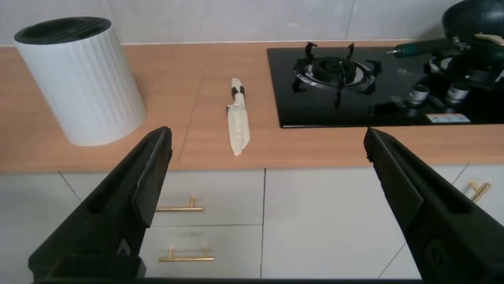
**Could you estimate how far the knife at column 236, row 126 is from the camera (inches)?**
19.9 inches from the camera.

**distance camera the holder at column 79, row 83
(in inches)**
Approximately 15.7 inches.

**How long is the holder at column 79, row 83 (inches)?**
Roughly 9.0 inches at its longest.

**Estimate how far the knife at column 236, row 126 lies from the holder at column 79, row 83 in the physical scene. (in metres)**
It's about 0.271 metres.

